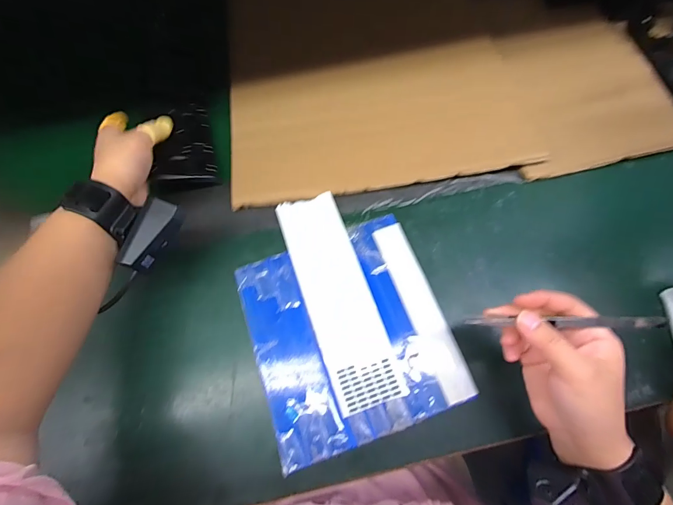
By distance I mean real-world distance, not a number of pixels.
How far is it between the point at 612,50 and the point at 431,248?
0.415 m

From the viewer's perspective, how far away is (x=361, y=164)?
0.418 meters

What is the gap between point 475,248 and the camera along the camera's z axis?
0.387 metres

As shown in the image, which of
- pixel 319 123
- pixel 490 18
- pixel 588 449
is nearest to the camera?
pixel 588 449

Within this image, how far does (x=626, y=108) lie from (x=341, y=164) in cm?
37.3

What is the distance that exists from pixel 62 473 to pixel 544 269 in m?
0.508

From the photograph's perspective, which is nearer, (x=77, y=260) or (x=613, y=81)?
(x=77, y=260)

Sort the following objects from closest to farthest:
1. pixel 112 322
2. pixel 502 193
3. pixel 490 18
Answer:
pixel 112 322
pixel 502 193
pixel 490 18

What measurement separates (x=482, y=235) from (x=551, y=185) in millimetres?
107

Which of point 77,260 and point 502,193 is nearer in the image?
point 77,260

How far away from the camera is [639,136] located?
1.380 feet

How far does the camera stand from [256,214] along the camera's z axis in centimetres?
40.5

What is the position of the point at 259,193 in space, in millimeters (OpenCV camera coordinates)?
(-93, -71, 411)

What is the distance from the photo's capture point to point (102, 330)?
343 mm

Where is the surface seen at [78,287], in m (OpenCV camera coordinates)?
(-0.201, 0.027, 0.266)

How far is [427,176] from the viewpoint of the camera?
40.0cm

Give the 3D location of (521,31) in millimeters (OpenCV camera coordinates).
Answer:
(272, -326, 503)

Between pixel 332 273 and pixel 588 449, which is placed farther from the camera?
pixel 332 273

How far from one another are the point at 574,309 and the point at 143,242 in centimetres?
36.4

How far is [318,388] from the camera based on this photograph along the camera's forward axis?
1.076 ft

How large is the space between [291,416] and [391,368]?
104 millimetres

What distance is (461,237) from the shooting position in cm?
39.2

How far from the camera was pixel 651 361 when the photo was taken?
1.113 feet
